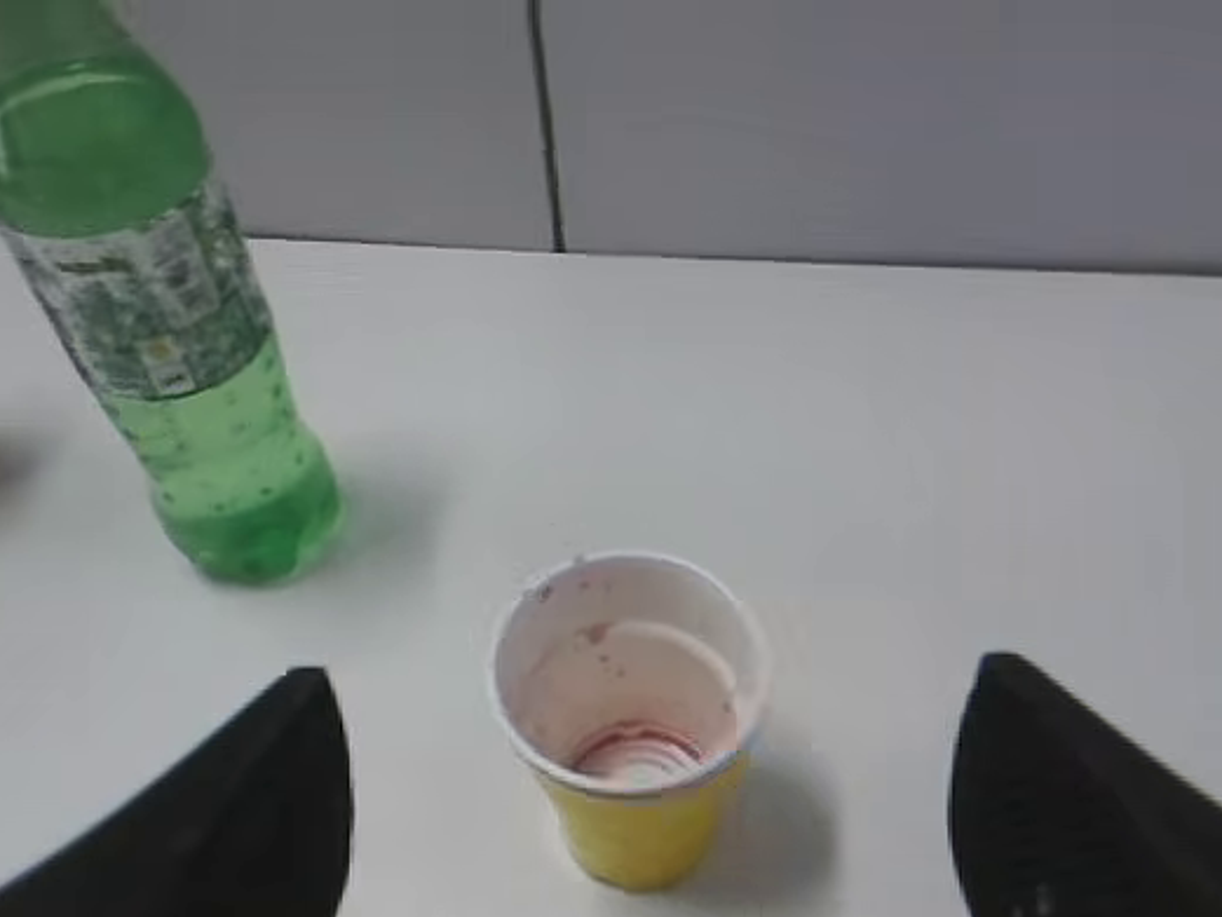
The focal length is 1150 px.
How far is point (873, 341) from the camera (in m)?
0.484
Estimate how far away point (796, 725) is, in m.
0.370
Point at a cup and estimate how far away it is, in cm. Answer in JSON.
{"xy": [627, 667], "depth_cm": 33.7}
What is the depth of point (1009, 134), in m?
0.468
